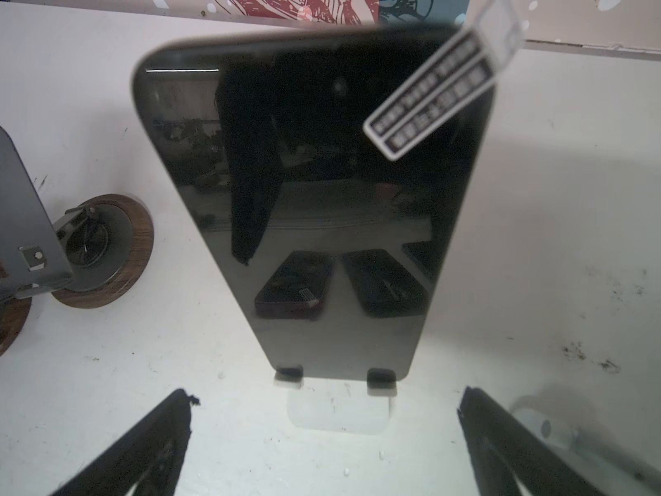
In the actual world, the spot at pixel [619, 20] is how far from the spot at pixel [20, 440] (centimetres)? 58.9 cm
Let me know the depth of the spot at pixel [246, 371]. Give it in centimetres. 20.0 cm
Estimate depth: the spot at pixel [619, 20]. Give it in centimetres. 25.3 cm
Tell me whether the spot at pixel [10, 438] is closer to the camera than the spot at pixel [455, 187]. No
